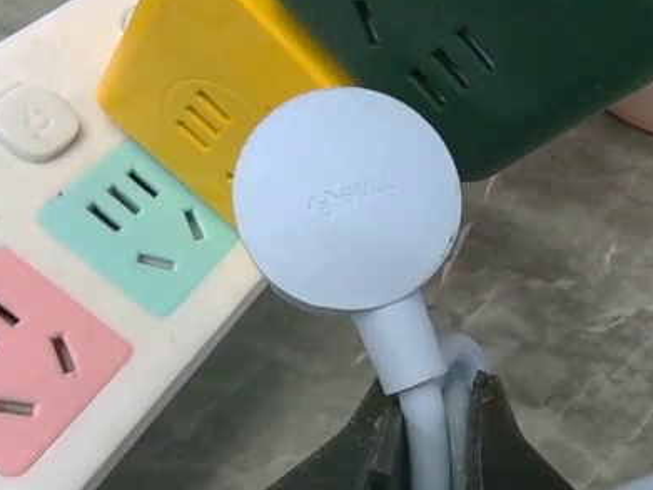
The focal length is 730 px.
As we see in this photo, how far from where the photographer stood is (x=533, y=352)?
0.249 metres

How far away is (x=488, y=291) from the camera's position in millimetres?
256

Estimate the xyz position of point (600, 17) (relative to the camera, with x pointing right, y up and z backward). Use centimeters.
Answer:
(3.9, 3.2, -9.9)

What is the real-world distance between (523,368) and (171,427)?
117 mm

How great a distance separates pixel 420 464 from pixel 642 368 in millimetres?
187

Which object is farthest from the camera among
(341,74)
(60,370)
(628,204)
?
(628,204)

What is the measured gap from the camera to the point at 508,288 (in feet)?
0.845

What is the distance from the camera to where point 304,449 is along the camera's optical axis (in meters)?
0.233

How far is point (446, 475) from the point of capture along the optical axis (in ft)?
0.291

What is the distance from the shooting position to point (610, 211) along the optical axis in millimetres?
272

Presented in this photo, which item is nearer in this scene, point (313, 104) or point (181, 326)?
point (313, 104)

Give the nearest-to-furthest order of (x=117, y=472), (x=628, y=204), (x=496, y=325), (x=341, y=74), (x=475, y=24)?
(x=475, y=24) < (x=341, y=74) < (x=117, y=472) < (x=496, y=325) < (x=628, y=204)

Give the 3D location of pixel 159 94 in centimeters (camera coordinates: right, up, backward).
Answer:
(-3.3, 3.1, -16.1)

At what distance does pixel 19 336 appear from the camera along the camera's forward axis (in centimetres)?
15.4

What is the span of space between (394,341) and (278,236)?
0.080 feet

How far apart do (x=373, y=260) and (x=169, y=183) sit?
0.264 feet

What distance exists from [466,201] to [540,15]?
17.3 cm

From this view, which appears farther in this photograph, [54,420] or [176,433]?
[176,433]

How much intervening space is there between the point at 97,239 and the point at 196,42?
0.050 meters

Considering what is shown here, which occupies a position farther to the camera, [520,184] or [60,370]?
[520,184]

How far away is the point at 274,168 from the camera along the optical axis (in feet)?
0.385

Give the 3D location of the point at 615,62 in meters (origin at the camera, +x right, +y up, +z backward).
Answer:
(0.042, 0.027, -0.102)

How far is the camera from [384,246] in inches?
4.50
